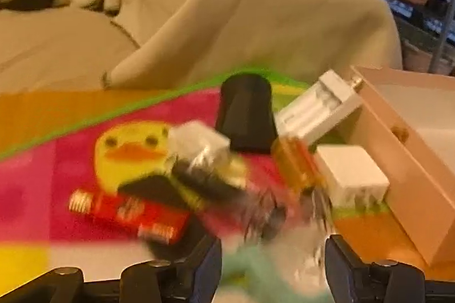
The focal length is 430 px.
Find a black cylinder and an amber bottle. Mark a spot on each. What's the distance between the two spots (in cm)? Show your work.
Black cylinder: pixel (245, 113), depth ≈ 35.9 cm
Amber bottle: pixel (298, 164), depth ≈ 31.3 cm
Gap across the image ≈ 5.8 cm
Depth gap = 35.9 − 31.3 = 4.6 cm
Total distance = √(gap across the image² + depth gap²) = √(5.8² + 4.6²) = 7.4 cm
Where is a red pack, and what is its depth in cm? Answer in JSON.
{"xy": [127, 213], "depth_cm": 24.5}
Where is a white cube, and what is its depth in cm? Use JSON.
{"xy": [353, 178], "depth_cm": 31.5}
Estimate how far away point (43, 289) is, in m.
0.081
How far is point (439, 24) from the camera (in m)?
2.204
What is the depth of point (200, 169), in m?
0.292
